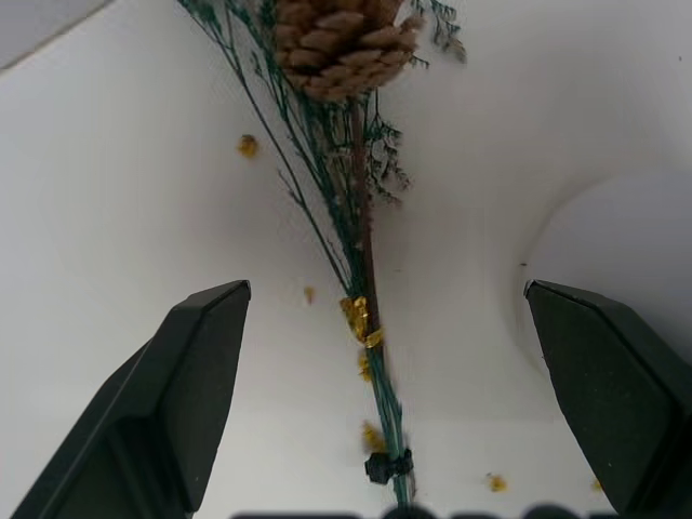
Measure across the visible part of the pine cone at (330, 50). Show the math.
Physical size ~ 3.5 cm
Endpoints: (277, 50), (413, 50)
Size in the image = 413 - 277 = 136 px
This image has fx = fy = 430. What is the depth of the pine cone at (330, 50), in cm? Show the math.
Depth = focal length * physical size / size in the image = 430 * 3.5 / 136 = 11.1 cm
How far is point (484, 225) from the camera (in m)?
0.149
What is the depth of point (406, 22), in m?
0.111
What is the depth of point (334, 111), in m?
0.137
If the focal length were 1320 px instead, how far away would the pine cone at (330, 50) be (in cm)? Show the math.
Depth = focal length * physical size / size in the image = 1320 * 3.5 / 136 = 34.0 cm
